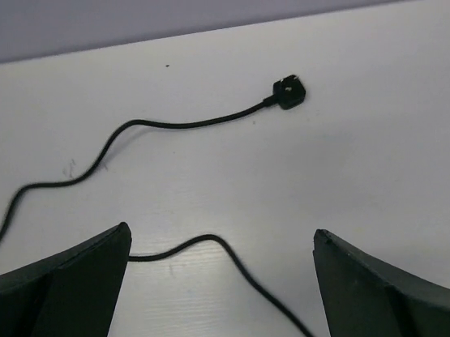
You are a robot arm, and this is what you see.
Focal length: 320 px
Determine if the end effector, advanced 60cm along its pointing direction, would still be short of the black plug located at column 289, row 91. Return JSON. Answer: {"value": false}
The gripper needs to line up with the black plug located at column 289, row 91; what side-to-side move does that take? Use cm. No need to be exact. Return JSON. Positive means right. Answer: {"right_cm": 7}
